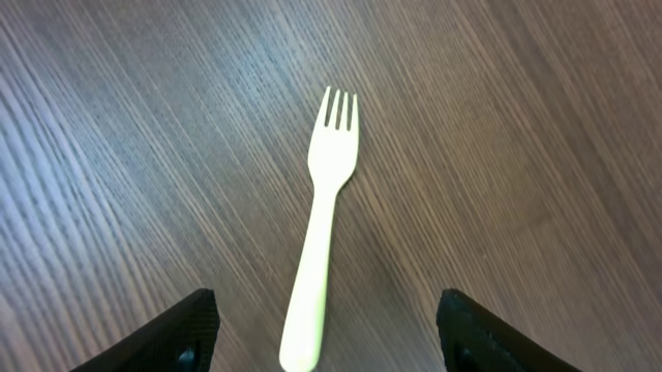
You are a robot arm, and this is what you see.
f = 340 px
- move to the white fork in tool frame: Right by 0.002 m, up by 0.014 m, forward by 0.100 m
